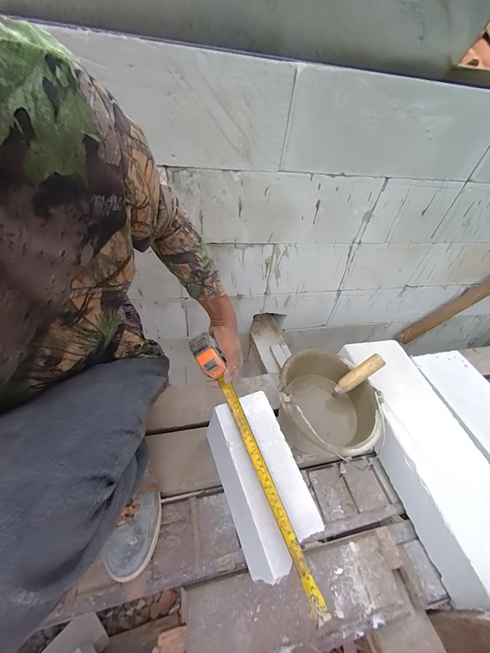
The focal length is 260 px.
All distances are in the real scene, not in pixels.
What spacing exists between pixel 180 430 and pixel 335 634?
0.467 m

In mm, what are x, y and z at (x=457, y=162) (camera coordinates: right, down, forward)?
(610, -471, 743)

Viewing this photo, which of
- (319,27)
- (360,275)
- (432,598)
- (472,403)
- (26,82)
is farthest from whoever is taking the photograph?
(360,275)

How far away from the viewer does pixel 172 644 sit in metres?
0.430

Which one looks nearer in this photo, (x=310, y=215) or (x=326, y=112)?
(x=326, y=112)

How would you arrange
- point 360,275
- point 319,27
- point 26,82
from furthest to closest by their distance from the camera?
point 360,275
point 319,27
point 26,82

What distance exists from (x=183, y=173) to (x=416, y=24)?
649 mm

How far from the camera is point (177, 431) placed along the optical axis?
2.053 feet

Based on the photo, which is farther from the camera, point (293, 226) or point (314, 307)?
point (314, 307)

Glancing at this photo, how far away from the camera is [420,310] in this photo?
4.001 ft

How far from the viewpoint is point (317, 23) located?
59.2 cm

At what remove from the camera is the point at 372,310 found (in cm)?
116.3

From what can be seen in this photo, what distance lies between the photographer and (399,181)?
2.487 ft

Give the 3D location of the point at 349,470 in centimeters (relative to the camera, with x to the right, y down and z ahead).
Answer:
(26.5, 36.6, 65.5)

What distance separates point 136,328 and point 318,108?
25.11 inches

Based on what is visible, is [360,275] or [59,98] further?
[360,275]

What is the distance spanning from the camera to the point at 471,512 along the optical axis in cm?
52.9

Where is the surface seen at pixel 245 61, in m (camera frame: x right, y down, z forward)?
(0.002, -0.526, 0.513)

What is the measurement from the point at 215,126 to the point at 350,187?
402 millimetres

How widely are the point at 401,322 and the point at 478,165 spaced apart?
0.679 meters

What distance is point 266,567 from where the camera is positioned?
0.493 metres

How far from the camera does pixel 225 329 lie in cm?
48.0

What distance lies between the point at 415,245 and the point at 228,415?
0.935m
